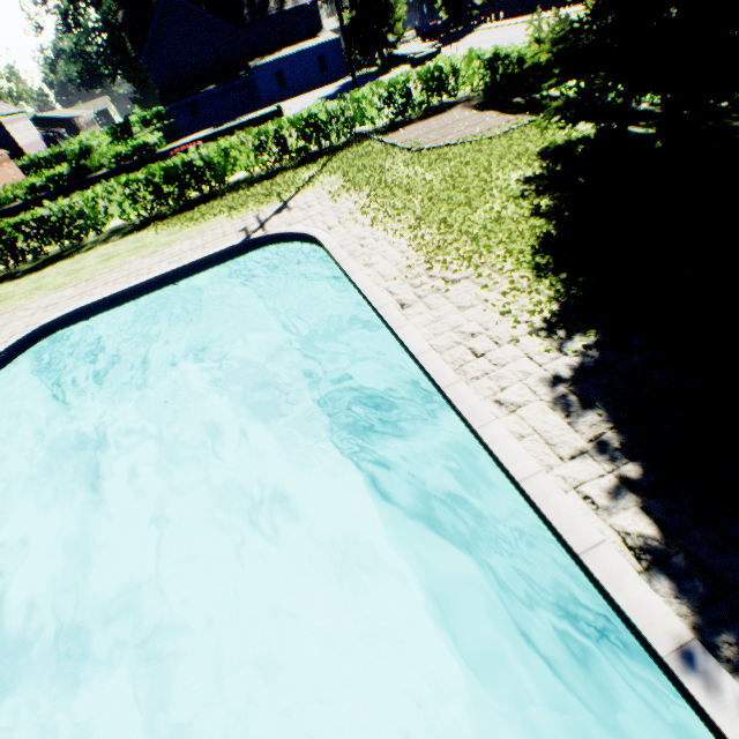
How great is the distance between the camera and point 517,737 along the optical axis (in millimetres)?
4320

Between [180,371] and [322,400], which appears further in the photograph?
[180,371]

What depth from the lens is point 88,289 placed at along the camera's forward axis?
12.2m

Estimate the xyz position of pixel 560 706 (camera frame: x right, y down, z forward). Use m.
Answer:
(2.28, 4.02, 4.41)

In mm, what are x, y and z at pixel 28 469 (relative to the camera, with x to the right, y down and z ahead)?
(-9256, 2709, 10023)

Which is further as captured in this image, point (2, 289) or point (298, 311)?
point (2, 289)

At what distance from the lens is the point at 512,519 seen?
16.5 feet

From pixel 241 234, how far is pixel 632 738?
45.3ft

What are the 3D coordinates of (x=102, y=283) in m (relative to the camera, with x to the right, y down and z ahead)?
(-8.88, -2.86, 12.28)

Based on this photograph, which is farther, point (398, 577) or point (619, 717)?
point (398, 577)

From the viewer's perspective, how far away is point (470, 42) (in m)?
36.2

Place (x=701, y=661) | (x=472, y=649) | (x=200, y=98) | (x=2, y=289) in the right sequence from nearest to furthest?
1. (x=701, y=661)
2. (x=472, y=649)
3. (x=2, y=289)
4. (x=200, y=98)

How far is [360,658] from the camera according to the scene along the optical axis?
5.29 metres

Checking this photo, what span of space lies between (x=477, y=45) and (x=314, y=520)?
42.3 m

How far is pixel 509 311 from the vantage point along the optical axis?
608cm

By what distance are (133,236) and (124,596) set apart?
46.6 ft

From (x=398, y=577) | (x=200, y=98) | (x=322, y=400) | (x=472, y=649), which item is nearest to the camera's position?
(x=472, y=649)

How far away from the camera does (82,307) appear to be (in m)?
11.1

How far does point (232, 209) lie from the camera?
14.6 meters

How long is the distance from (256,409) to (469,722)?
779 cm

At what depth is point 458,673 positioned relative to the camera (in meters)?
4.88

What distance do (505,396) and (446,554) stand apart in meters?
2.93

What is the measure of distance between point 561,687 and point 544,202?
8.83m
